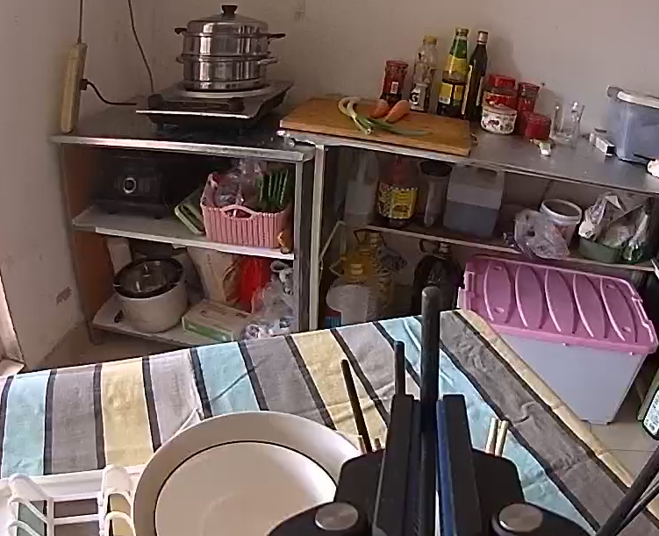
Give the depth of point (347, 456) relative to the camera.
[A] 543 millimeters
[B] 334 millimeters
[B]
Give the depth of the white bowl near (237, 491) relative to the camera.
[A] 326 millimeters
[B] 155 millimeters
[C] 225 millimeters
[A]
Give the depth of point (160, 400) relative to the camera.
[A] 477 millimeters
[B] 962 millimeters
[A]
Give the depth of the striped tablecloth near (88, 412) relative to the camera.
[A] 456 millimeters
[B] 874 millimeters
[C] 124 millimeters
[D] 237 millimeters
[A]
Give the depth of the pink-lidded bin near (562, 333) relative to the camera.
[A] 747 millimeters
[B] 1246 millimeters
[B]
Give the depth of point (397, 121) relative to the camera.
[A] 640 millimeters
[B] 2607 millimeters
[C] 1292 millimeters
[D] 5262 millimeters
[C]
